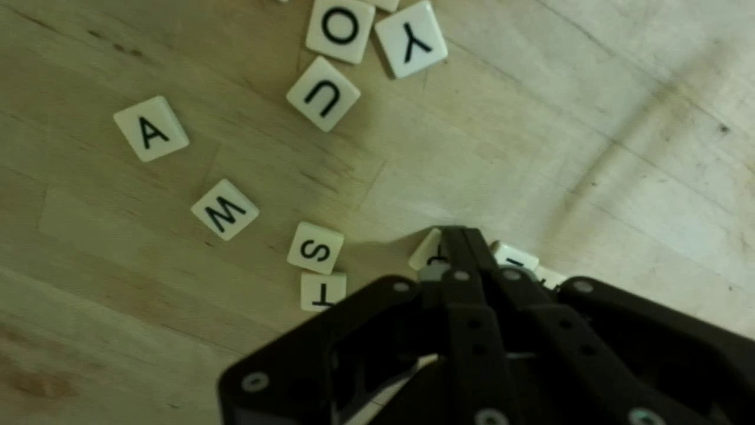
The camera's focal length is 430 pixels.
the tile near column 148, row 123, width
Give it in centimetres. 2.0 cm.
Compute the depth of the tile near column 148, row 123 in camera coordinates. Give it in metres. 0.149 m.
